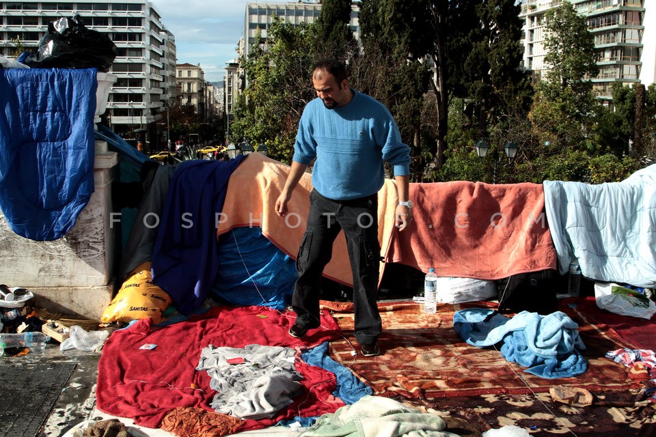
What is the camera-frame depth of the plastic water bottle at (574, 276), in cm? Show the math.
Edges: (575, 259), (573, 296)
True size parallel to the image plane: about 34.0 cm
Size in the image = sqrt((575 - 573)^2 + (296 - 259)^2) = 37 px
Focal length: about 600 px
Distance from the camera = focal length * true size / size in the image = 600 * 34.0 / 37 = 551.4 cm
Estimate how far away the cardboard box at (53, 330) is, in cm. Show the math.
Edges: (44, 323), (68, 337)
True size parallel to the image plane: about 20.2 cm
Size in the image = sqrt((68 - 44)^2 + (337 - 323)^2) = 28 px
Distance from the camera = focal length * true size / size in the image = 600 * 20.2 / 28 = 432.9 cm
